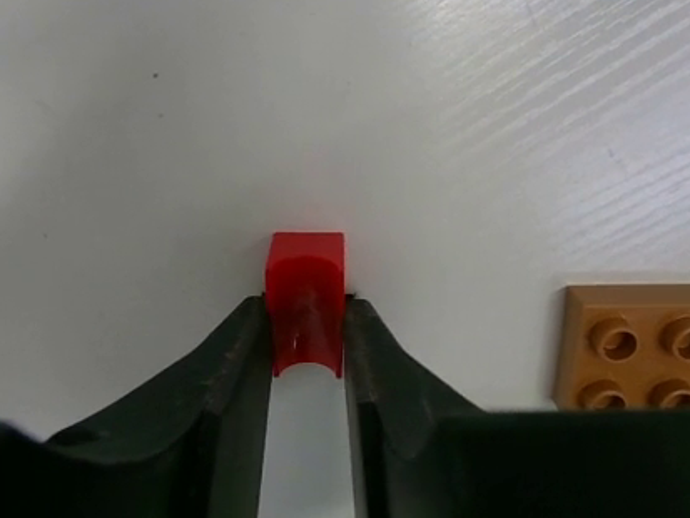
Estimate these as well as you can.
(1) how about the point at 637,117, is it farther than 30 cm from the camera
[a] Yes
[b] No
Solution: b
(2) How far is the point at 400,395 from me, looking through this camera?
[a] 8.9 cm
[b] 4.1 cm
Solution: a
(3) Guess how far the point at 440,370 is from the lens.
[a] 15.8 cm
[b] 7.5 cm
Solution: a
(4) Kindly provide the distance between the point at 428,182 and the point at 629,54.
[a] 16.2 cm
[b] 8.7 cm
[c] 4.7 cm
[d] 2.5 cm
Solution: c
